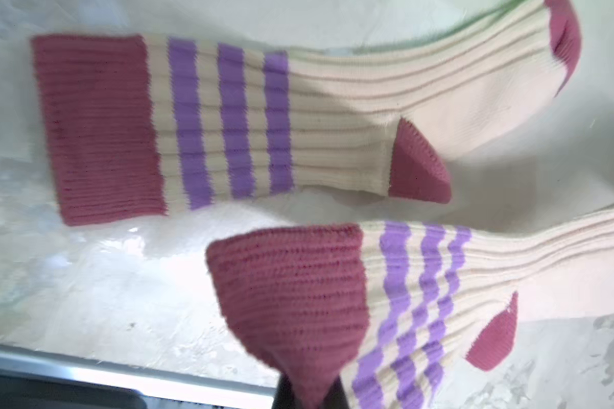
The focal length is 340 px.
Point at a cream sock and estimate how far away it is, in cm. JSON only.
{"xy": [181, 124], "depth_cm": 15.8}
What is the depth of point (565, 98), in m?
0.25
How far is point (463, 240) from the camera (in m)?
0.15
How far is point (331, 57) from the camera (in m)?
0.18
